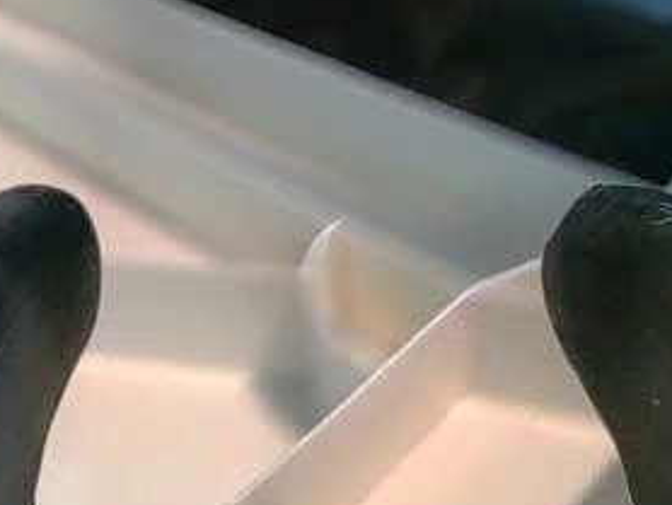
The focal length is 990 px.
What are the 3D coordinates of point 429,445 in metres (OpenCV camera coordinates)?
(0.017, 0.035, 0.187)

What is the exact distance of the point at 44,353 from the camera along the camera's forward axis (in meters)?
0.086

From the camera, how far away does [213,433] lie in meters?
0.190

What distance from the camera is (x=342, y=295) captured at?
0.218m

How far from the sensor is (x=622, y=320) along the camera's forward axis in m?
0.091

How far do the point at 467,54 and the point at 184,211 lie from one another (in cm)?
13.3

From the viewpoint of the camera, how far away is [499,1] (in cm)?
36.9

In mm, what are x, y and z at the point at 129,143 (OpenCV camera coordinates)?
(-56, -30, 263)

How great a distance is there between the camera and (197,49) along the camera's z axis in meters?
0.288

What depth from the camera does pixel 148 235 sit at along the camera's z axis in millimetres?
253

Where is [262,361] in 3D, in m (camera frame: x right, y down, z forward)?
(-0.016, 0.022, 0.205)

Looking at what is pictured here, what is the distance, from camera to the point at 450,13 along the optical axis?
14.22 inches

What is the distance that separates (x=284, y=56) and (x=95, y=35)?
3.11 inches

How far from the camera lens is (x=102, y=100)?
27.2cm

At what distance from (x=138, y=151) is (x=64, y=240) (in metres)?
0.175

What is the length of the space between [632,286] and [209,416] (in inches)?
4.68

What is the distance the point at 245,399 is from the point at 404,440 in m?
0.034
